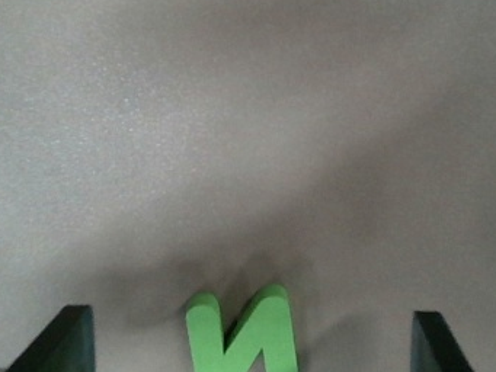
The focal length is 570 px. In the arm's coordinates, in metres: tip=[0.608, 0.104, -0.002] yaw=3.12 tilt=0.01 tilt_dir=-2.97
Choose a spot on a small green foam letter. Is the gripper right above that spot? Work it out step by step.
Small green foam letter: at (265, 323)
Where the gripper would land: (252, 339)
Gap right in the picture ≈ 0.004 m
Gap up in the picture ≈ 0.006 m
Picture right, in the arm's axes = (cos(yaw), sin(yaw)) = (cos(3.12), sin(3.12)) = (-1.000, 0.022)
Picture up, in the arm's axes = (-sin(yaw), cos(yaw)) = (-0.022, -1.000)
Move = gap right × picture right + gap up × picture up = 0.004 × (-1.000, 0.022) + 0.006 × (-0.022, -1.000) = (-0.004, -0.006) m
New position = tip + move = (0.608, 0.104) + (-0.004, -0.006) = (0.604, 0.098) m
Length of the move = √((-0.004)² + (-0.006)²) = 0.007 m
Lined up (within 0.02 m)? 0.007 < 0.02, so yes
